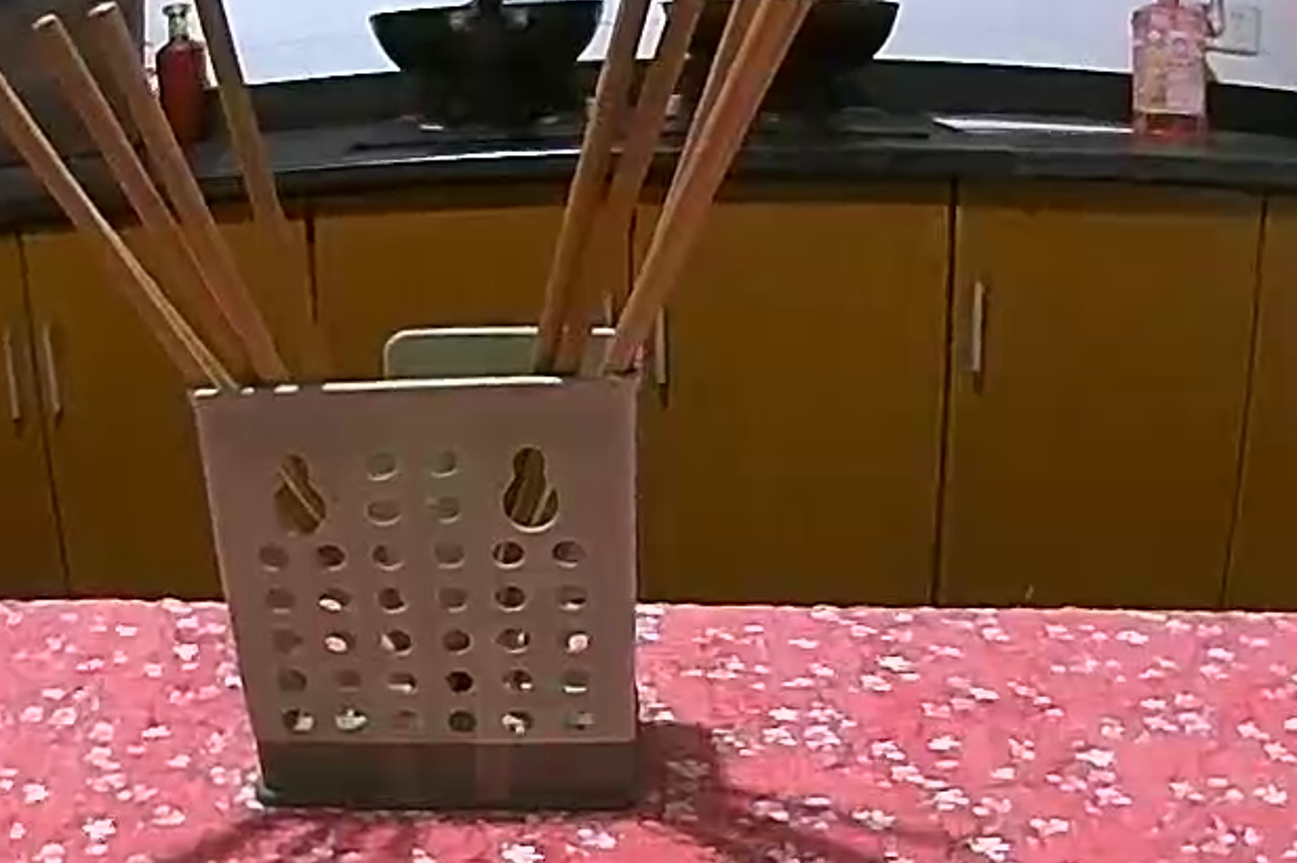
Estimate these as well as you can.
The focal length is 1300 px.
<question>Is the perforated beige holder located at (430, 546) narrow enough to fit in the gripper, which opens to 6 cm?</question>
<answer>no</answer>
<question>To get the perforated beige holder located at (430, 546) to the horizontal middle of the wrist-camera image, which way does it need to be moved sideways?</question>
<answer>right</answer>
